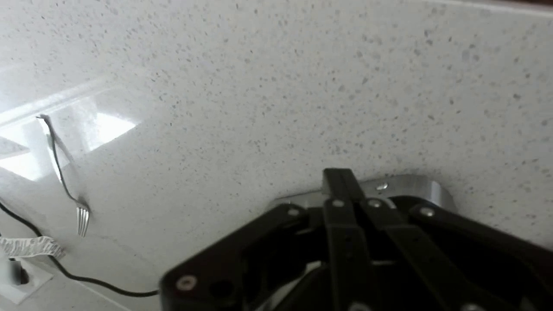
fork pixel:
(x=53, y=150)
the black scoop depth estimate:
No black scoop in view
